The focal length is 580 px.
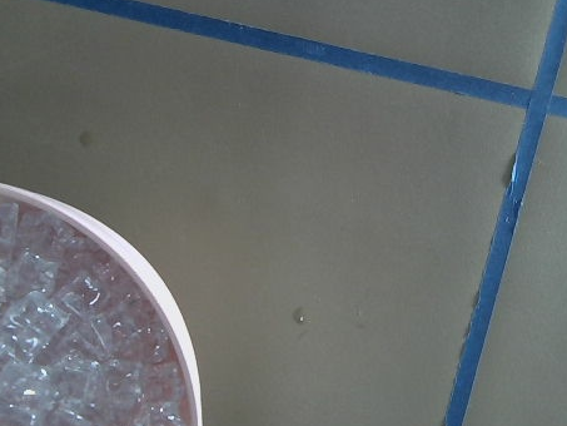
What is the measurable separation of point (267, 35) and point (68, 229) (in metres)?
0.14

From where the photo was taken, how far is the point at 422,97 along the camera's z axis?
307mm

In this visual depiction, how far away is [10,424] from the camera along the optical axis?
28.3 cm

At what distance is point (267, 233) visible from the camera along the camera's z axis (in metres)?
0.32

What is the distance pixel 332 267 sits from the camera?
31.9 cm

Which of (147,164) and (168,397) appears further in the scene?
(147,164)

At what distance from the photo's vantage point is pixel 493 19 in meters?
0.30

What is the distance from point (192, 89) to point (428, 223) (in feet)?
0.48

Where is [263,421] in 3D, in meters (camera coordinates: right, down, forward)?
(-0.011, 0.118, 0.330)

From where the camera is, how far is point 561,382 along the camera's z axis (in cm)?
32.2

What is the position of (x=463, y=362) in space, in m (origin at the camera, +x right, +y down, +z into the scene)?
(0.100, 0.083, 0.322)

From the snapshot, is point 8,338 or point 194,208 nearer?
point 8,338

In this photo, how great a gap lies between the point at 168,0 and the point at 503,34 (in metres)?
0.18

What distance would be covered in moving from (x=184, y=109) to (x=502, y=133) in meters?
0.17

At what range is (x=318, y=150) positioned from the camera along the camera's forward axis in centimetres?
31.2

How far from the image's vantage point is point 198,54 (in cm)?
30.9

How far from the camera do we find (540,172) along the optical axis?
0.31 metres

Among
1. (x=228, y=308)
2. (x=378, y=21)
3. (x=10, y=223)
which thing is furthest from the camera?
(x=228, y=308)

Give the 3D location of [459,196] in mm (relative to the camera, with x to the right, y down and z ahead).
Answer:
(96, -9, 312)

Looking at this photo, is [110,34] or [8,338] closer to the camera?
[8,338]

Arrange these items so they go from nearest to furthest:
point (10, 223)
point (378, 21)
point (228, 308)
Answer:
1. point (10, 223)
2. point (378, 21)
3. point (228, 308)

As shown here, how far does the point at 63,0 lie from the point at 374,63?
0.17 metres

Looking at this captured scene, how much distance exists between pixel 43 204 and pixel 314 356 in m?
0.17
